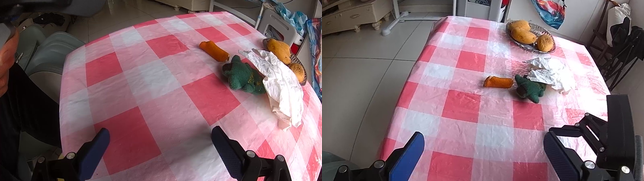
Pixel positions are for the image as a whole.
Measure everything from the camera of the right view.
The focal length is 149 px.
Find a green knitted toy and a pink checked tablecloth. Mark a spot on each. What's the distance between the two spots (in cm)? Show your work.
Green knitted toy: pixel (528, 90), depth ≈ 24.3 cm
Pink checked tablecloth: pixel (459, 108), depth ≈ 23.0 cm
Offset in the image plane ≈ 11.7 cm
Depth offset = 24.3 - 23.0 = 1.3 cm
Total distance = √(offset in the image plane² + depth offset²) = √(11.7² + 1.3²) = 11.8 cm
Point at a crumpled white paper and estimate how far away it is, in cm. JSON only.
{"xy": [552, 74], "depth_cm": 24.1}
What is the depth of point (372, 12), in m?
0.886
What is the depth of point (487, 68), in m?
0.294
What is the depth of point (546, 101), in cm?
26.4
